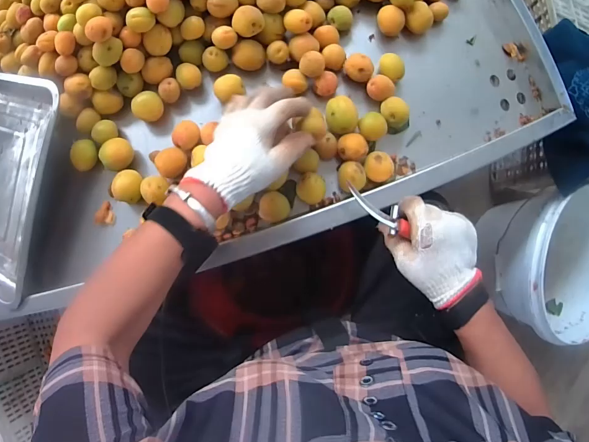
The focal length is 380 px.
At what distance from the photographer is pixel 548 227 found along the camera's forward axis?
563 millimetres

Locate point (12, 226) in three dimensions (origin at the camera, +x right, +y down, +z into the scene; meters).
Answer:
(-0.435, 0.021, 0.476)

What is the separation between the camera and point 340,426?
228mm

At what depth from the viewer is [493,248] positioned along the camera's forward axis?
2.371 ft

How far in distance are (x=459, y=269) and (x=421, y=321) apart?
77mm

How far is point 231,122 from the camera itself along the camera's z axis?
397 millimetres

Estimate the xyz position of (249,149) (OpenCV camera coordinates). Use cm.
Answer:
(-4.5, -7.3, 38.3)

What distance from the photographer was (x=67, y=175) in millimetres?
516

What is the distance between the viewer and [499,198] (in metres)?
0.84

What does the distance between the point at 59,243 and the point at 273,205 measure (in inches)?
14.48

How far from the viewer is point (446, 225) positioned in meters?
0.39

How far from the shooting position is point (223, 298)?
0.74 m

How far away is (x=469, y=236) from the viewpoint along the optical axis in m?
0.40

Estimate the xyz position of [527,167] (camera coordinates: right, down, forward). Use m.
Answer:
(0.526, -0.094, 0.721)
